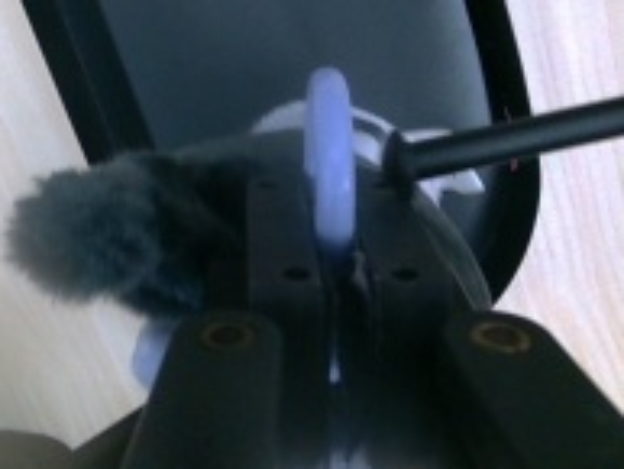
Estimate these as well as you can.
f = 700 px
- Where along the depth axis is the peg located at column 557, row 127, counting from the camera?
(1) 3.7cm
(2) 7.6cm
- 2
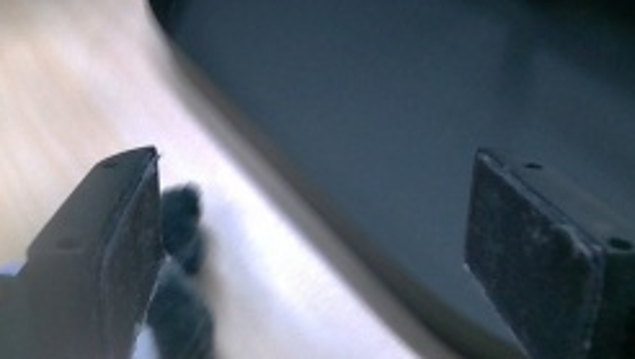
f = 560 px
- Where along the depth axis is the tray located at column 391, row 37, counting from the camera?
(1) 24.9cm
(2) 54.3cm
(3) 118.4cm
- 1
